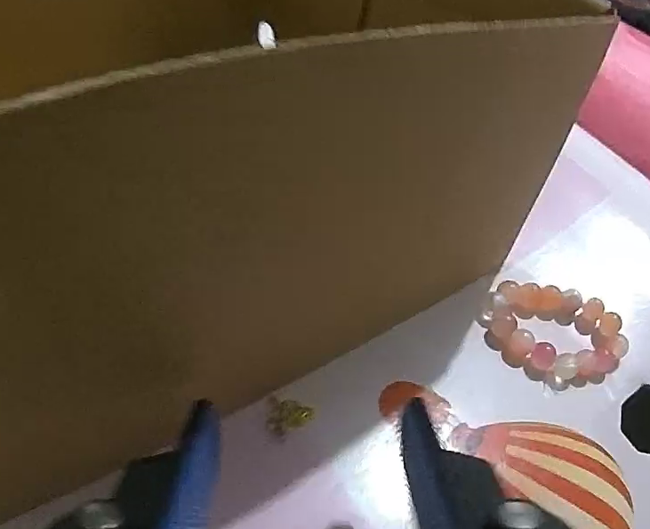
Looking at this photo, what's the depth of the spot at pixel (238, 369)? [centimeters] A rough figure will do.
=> Around 14cm.
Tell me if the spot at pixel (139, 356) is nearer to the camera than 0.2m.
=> yes
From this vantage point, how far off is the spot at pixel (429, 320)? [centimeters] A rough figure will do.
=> That's 19cm.
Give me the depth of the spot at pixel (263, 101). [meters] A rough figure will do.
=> Approximately 0.08m.
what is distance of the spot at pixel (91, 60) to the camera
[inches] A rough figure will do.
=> Estimated at 10in.
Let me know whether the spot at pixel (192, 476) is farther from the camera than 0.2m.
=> no
